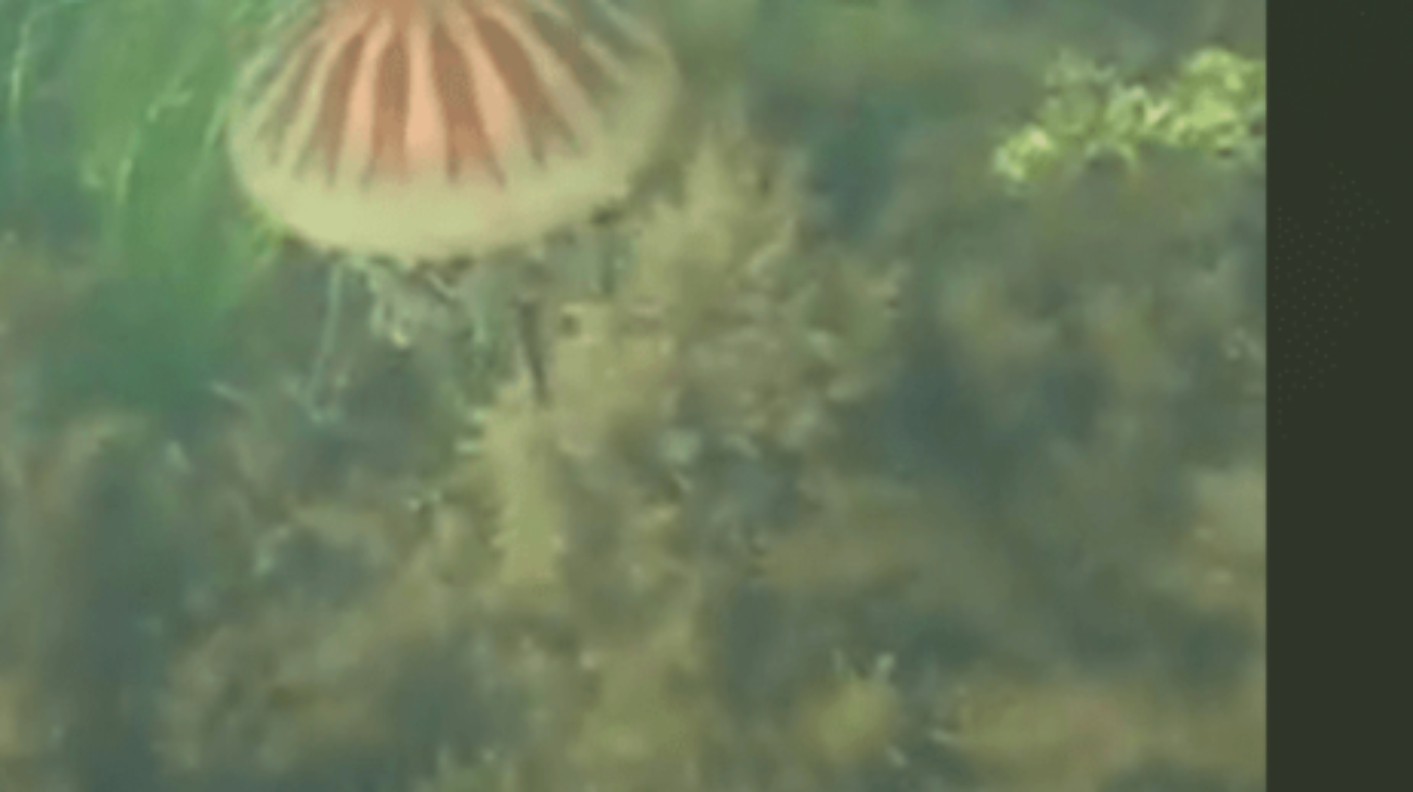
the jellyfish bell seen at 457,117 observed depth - 5 feet
